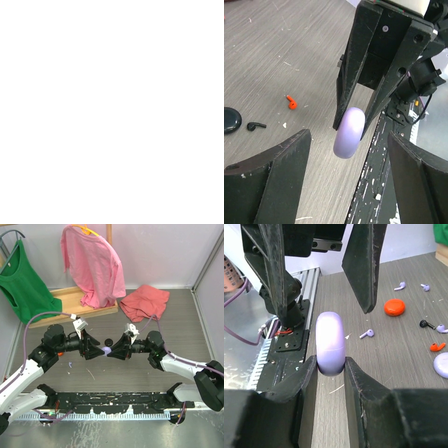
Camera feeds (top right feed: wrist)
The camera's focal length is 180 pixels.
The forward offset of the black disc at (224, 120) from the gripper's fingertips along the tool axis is 10.0 centimeters.
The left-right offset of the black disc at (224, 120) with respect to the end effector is 20.9 centimeters to the left.
